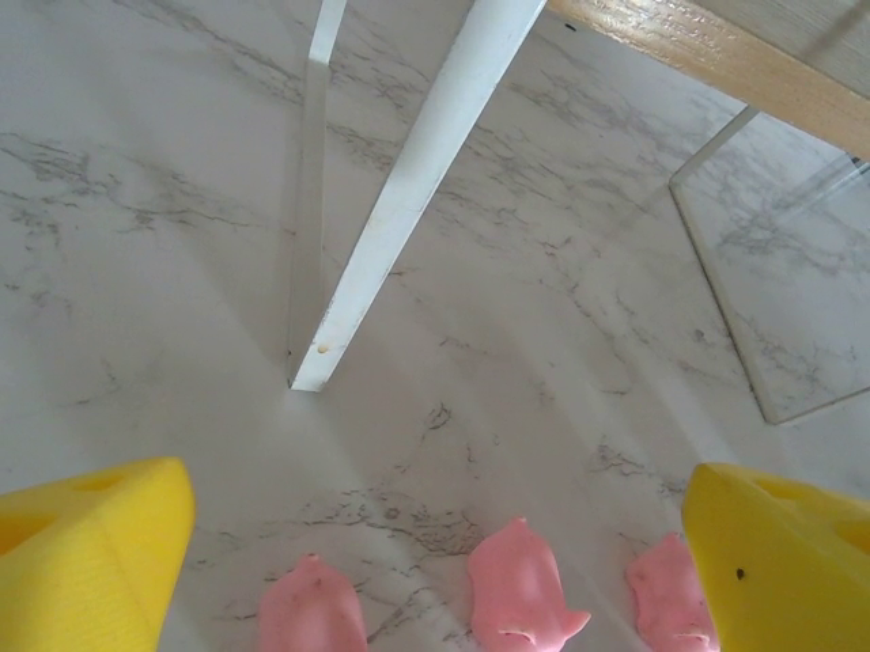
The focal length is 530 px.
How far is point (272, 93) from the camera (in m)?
0.273
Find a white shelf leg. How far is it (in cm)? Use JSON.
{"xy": [496, 26], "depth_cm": 8.8}
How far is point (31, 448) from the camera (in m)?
0.154
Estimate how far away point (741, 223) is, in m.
0.440
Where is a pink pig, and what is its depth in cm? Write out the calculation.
Location: (521, 611)
Endpoints: (472, 622), (558, 572)
Size in the image = sqrt((558 - 472)^2 + (622 - 572)^2) = 99 px
Real size: about 3.3 cm
Distance = focal length * real size / size in the image = 530 * 3.3 / 99 = 17.7 cm
